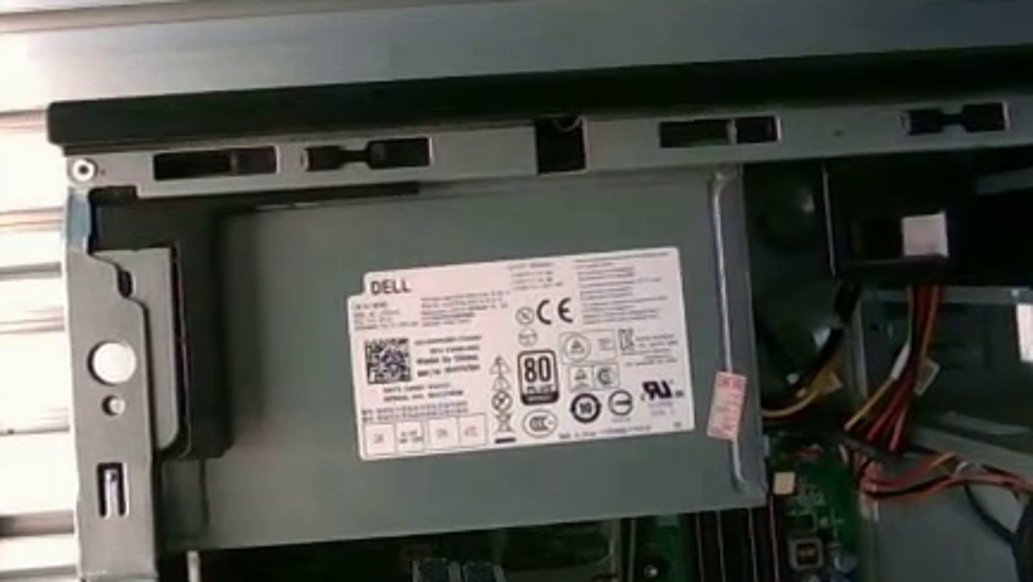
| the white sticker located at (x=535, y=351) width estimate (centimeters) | 4.3 |
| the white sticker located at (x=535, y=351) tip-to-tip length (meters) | 0.076 |
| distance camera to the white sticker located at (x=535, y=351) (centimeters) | 21.6 |
